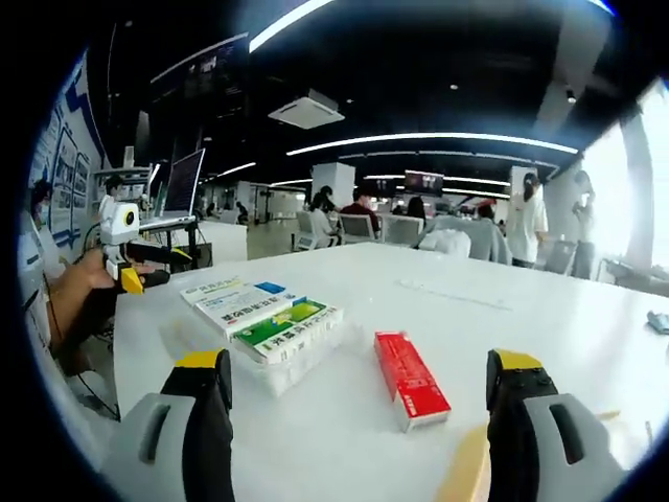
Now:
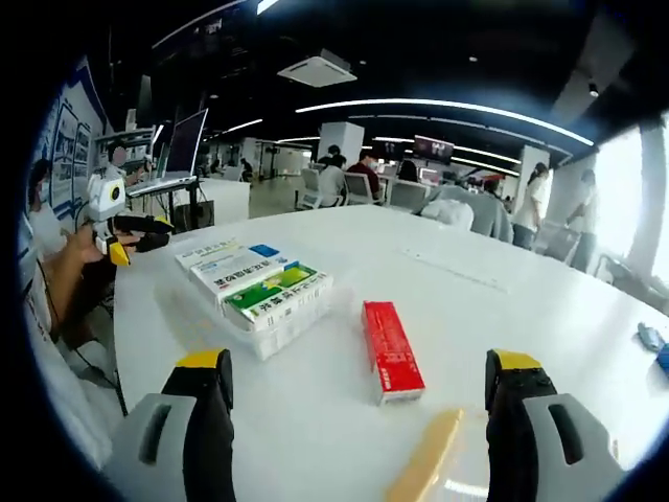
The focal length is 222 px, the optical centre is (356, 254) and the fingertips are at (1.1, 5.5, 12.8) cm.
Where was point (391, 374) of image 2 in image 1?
[415, 400]
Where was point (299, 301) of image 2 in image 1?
[311, 335]
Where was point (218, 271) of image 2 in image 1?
[225, 307]
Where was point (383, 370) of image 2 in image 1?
[406, 397]
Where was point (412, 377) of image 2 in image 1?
[436, 400]
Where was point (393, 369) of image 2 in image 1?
[416, 395]
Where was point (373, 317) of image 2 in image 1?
[388, 346]
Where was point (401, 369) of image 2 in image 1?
[424, 394]
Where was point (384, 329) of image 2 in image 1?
[400, 357]
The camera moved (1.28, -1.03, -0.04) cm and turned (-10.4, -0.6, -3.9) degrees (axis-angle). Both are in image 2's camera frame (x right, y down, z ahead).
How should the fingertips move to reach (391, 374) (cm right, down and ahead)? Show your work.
Same point in image 1: (415, 400)
Lens distortion: too large to triangulate
Depth ≈ 17.4 cm
Right of the camera ≈ 3.2 cm
Down from the camera ≈ 10.6 cm
Offset = (right, down, depth) - fingertips = (3.2, 10.6, 17.4) - (1.1, 5.5, 12.8) = (2.1, 5.1, 4.6) cm
If I closed now, would that point be between the fingertips? no
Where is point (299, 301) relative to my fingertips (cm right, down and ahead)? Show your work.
Same point in image 1: (311, 335)
Lens distortion: too large to triangulate
Depth ≈ 22.0 cm
Right of the camera ≈ -5.8 cm
Down from the camera ≈ 4.8 cm
Offset = (right, down, depth) - fingertips = (-5.8, 4.8, 22.0) - (1.1, 5.5, 12.8) = (-6.9, -0.7, 9.2) cm
If I closed now, would that point be between the fingertips? no
